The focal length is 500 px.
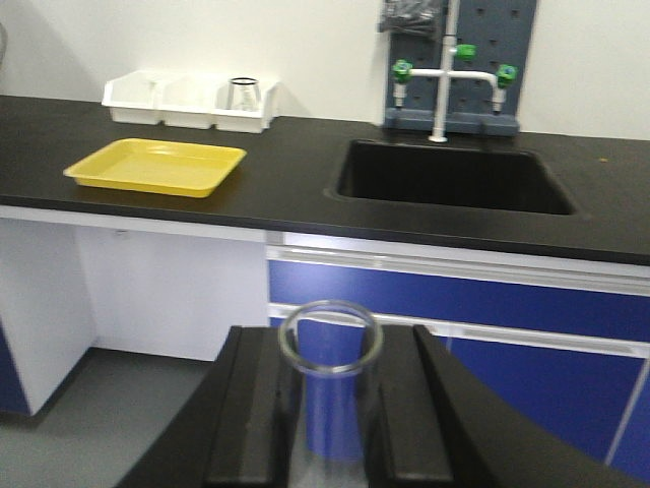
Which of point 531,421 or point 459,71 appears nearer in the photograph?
point 531,421

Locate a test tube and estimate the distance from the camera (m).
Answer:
(330, 432), 0.095 m

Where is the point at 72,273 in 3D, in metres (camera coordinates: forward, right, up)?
(1.518, -0.759, -0.139)

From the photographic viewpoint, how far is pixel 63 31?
1.615 metres

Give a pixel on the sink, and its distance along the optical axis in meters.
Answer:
(452, 178), 1.449 meters

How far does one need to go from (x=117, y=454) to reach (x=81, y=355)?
394 millimetres

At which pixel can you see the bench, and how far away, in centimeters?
(296, 198), 106.9 centimeters

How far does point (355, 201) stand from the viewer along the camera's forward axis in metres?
1.064

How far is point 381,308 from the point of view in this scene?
1.064 m

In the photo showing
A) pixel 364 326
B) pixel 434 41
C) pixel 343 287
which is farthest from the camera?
pixel 434 41

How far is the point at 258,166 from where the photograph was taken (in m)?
1.229

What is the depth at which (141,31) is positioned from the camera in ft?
5.204

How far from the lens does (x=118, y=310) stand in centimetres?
161.9

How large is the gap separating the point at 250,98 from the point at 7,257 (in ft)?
2.532

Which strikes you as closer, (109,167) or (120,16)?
(109,167)

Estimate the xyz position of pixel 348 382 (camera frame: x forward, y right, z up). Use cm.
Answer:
(8.9, 0.4, -2.7)

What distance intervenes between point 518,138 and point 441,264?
70.4cm

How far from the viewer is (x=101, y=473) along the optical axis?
1295 mm

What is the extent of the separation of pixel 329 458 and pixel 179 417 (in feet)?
0.105

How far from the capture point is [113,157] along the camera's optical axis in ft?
3.974
